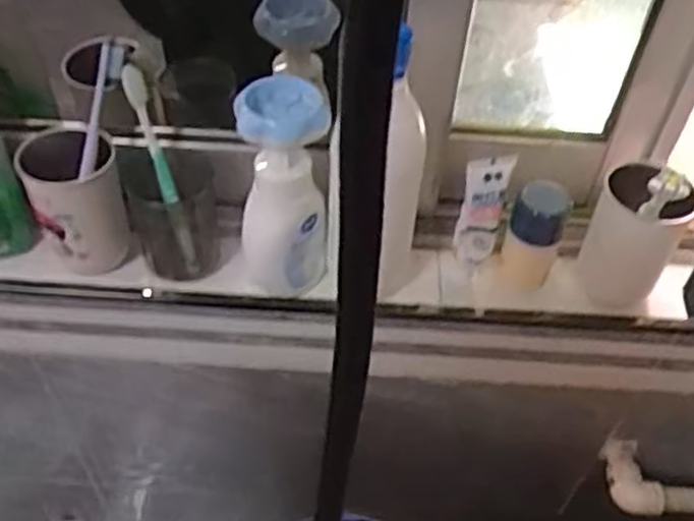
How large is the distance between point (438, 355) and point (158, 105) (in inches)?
13.84

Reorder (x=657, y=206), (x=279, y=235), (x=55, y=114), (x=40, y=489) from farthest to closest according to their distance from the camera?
1. (x=40, y=489)
2. (x=55, y=114)
3. (x=279, y=235)
4. (x=657, y=206)

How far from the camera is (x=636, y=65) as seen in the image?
2.136 ft

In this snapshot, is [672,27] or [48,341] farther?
[48,341]

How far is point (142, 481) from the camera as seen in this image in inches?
37.47

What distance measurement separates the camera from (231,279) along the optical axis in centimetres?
66.5

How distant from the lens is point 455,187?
0.74m

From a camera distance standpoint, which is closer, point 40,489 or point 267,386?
point 267,386

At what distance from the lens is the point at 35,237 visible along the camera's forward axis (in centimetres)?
66.2

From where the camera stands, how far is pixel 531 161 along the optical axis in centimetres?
71.6

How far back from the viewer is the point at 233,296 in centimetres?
66.5

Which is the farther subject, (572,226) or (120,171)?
(572,226)

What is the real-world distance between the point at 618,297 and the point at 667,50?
21.4cm

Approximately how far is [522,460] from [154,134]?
54.8 centimetres

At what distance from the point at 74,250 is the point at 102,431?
31.0 cm

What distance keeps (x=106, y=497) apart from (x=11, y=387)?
0.28 meters

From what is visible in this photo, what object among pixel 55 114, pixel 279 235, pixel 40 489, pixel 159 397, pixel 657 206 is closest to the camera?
pixel 657 206

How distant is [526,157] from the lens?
0.71 m

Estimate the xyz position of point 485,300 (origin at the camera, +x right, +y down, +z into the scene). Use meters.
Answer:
(0.127, 0.037, 0.681)

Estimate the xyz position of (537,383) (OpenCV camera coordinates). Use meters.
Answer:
(0.189, 0.122, 0.738)

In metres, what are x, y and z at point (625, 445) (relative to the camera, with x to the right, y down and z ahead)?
(0.311, 0.207, 0.831)

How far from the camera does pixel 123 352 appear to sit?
2.385 ft

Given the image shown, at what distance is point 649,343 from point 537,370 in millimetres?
105
